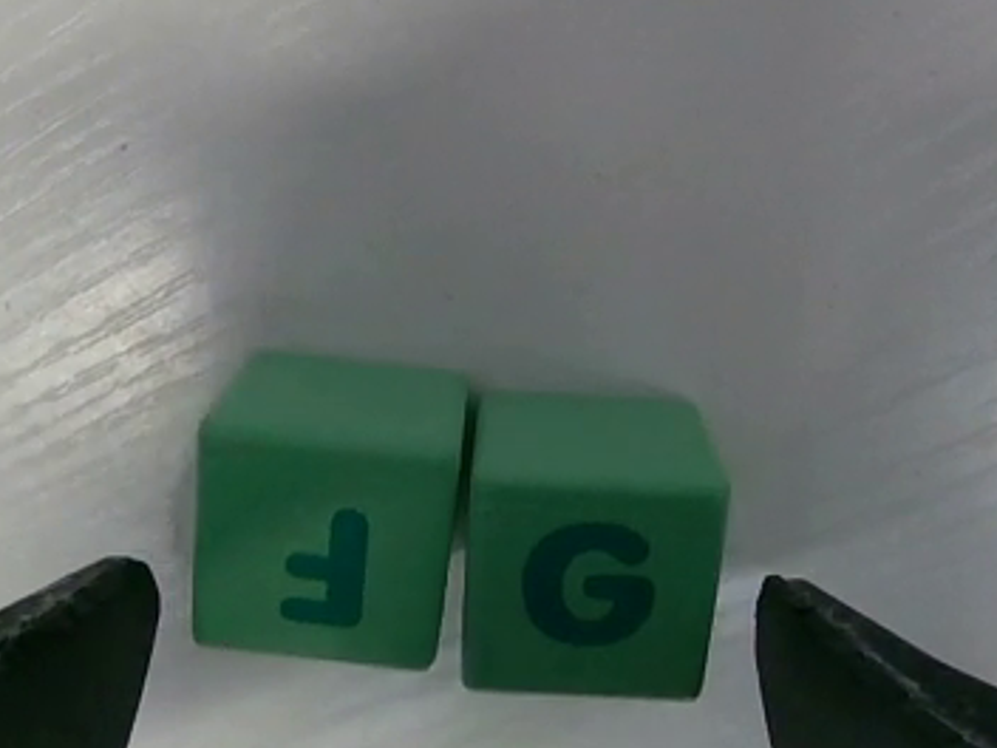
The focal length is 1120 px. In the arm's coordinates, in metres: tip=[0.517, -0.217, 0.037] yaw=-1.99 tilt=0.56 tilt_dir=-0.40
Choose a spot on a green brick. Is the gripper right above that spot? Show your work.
Green brick: at (327, 457)
Going straight down, the gripper lands at: (447, 593)
Offset right in the picture: about -0.012 m
Offset up in the picture: about 0.026 m
Picture right, in the arm's axes = (cos(yaw), sin(yaw)) = (cos(-1.99), sin(-1.99)) = (-0.407, -0.913)
Picture up, in the arm's axes = (-sin(yaw), cos(yaw)) = (0.913, -0.407)
Move = offset right * picture right + offset up * picture up = -0.012 * (-0.407, -0.913) + 0.026 * (0.913, -0.407) = (0.029, 0.000) m
Target = tip + move = (0.517, -0.217) + (0.029, 0.000) = (0.546, -0.217) m
Length of the move = sqrt(0.029^2 + 0.000^2) = 0.029 m
Lined up (within 0.02 m)? 0.029 >= 0.02, so no
